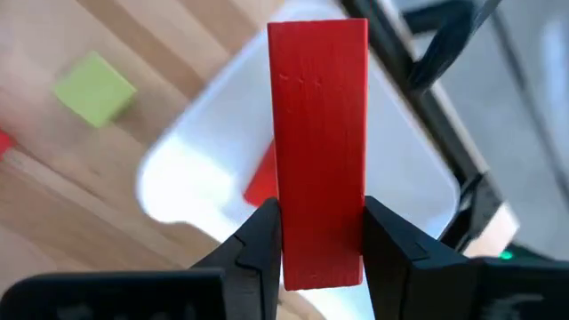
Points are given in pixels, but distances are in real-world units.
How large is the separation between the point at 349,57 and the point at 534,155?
8.215 ft

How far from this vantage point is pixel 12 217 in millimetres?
184

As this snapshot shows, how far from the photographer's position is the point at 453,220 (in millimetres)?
354

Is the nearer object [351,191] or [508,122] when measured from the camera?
[351,191]

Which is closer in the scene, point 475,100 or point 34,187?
point 34,187

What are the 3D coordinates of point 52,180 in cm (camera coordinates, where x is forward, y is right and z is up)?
(18.9, -15.8, -1.4)

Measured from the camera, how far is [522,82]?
5.681 ft

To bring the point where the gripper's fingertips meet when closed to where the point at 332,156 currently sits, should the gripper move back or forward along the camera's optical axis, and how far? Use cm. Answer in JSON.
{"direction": "back", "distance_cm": 2.2}

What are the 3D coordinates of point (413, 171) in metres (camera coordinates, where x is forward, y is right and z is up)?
(0.244, 0.105, -0.009)

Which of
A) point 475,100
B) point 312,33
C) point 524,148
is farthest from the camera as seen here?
point 524,148

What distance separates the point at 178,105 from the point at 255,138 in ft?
0.208

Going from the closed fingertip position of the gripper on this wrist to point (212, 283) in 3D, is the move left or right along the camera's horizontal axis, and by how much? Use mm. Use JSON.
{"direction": "left", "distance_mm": 20}

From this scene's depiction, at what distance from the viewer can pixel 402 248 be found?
0.217ft

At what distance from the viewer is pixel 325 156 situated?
0.087 meters

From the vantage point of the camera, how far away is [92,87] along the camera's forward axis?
16.0 cm

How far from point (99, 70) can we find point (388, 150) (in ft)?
0.720

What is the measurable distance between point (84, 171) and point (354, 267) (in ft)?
0.633

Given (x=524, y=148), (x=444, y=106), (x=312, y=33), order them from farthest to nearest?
1. (x=524, y=148)
2. (x=444, y=106)
3. (x=312, y=33)

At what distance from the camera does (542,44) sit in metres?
1.745

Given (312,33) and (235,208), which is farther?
(235,208)

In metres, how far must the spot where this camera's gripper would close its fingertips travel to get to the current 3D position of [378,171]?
0.169

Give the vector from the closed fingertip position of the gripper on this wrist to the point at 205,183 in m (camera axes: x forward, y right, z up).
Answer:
(0.117, -0.077, 0.000)

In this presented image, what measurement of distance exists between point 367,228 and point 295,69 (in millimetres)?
48

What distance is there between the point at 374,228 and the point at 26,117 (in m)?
0.215

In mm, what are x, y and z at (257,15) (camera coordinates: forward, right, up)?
(222, -26, 112)

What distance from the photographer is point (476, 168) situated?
1.118 ft

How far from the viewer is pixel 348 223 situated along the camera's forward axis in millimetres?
92
